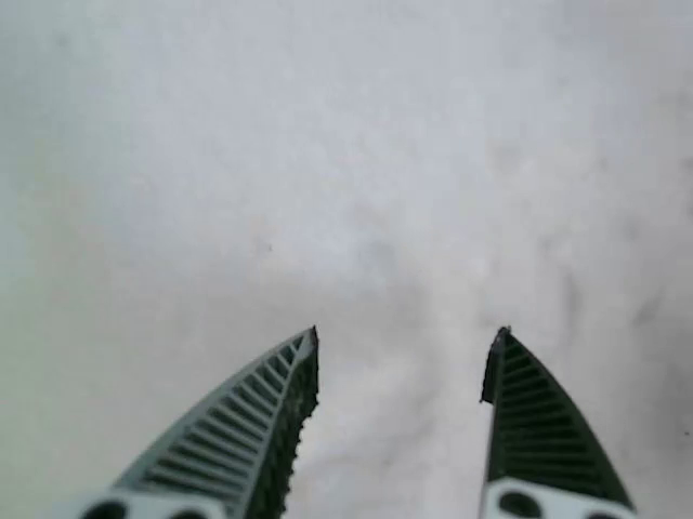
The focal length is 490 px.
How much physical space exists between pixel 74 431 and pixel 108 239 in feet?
0.21

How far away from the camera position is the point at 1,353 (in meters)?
0.16

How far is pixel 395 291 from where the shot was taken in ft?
0.48

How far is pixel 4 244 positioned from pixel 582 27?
0.598 ft

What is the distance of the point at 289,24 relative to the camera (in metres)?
0.14

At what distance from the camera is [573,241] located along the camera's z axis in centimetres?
14.1

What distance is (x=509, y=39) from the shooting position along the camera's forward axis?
13.7cm

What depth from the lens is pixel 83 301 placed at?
0.15 meters

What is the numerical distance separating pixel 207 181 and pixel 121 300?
0.05 m

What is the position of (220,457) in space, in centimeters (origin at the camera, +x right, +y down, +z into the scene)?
(-2.1, 3.2, 8.1)

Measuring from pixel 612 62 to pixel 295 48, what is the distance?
0.09m

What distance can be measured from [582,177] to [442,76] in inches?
1.93

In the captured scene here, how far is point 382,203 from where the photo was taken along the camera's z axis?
0.472 ft

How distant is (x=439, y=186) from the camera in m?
0.14

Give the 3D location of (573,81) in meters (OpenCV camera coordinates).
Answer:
(0.063, -0.050, 0.137)

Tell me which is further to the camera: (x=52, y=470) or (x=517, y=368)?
(x=52, y=470)

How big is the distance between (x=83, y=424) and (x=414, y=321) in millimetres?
110

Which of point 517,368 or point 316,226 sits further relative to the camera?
point 316,226

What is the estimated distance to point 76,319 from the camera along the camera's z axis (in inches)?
6.04

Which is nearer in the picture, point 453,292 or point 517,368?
point 517,368

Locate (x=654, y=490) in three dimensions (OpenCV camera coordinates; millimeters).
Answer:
(92, 69, 146)
